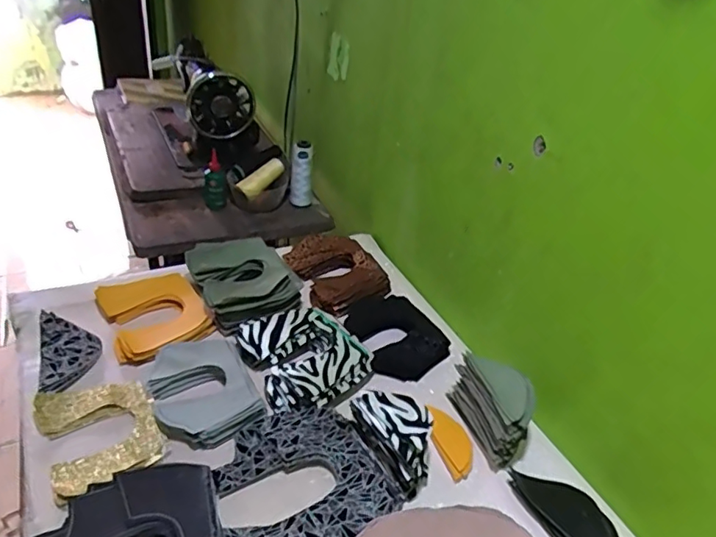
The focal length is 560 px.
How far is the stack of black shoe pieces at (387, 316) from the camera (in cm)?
86.0
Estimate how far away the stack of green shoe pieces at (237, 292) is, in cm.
88.8
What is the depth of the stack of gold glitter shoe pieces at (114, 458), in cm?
67.0
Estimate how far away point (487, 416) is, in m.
0.69
